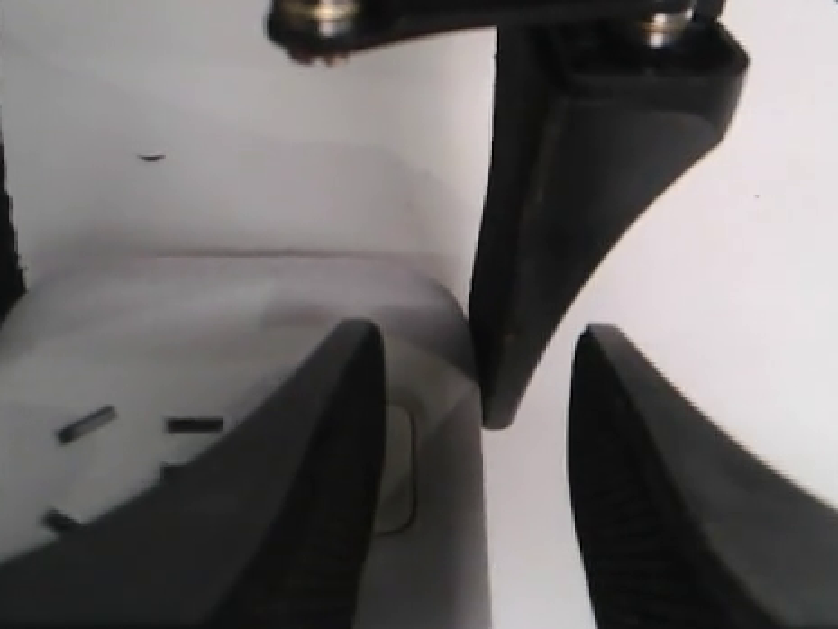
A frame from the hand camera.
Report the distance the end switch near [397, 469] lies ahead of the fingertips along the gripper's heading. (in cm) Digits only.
0.6
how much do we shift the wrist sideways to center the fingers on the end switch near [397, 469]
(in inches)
left 0.5
